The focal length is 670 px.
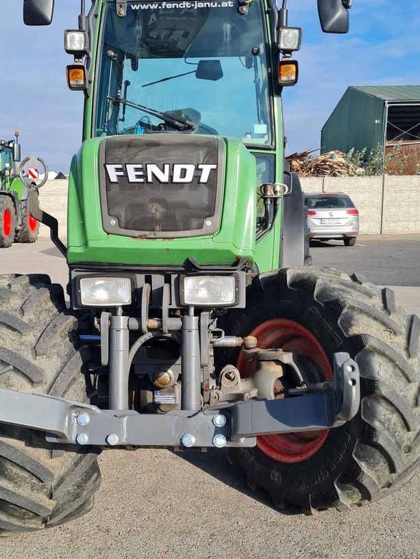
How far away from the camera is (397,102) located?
31897mm

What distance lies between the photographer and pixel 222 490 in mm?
3520

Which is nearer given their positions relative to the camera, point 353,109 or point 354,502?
point 354,502

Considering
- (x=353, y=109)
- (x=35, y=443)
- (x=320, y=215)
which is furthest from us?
(x=353, y=109)

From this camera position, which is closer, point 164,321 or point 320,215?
point 164,321

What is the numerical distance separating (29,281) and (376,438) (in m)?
1.90

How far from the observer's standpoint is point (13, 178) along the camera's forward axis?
62.6ft

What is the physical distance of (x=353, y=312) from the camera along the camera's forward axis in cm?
297

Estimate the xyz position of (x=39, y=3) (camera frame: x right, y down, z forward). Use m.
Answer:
(-1.02, -1.65, 4.04)

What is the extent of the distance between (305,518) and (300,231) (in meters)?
2.33

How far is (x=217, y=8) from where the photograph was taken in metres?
4.38

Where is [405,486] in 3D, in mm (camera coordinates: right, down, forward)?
(999, 1061, 3413)

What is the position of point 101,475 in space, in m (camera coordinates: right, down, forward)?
(-0.56, 1.02, 3.37)

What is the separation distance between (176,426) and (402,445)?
0.98 m

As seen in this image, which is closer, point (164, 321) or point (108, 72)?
point (164, 321)

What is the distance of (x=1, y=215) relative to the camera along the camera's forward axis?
16.4m

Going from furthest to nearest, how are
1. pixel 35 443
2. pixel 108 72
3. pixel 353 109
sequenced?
pixel 353 109, pixel 108 72, pixel 35 443

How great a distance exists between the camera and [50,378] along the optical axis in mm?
2823

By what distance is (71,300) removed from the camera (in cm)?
313

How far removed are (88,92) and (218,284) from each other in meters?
2.03

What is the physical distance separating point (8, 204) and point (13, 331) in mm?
15060

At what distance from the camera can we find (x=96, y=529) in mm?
3082

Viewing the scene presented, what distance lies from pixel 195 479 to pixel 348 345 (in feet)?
4.29
